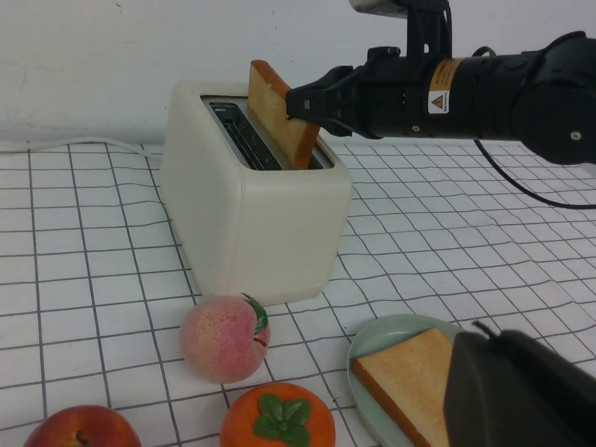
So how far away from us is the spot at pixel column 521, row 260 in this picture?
30.3 inches
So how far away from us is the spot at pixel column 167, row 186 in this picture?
24.0 inches
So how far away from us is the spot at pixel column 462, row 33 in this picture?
34.7 inches
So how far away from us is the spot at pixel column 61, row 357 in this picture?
18.7 inches
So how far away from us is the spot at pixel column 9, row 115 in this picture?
27.5 inches
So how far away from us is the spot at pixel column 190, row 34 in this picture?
28.4 inches
